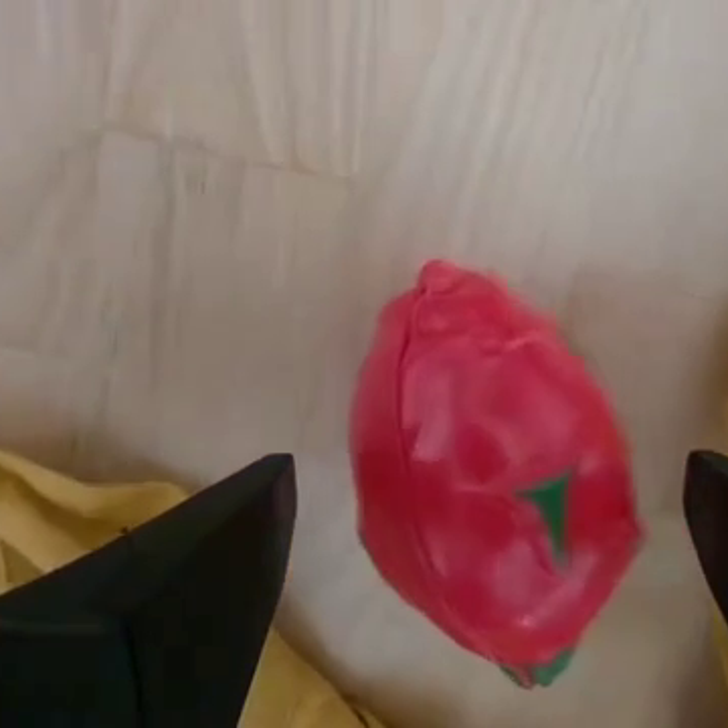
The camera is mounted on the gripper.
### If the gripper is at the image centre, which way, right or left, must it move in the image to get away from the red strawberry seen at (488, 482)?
left

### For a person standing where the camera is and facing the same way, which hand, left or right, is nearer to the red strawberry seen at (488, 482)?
right

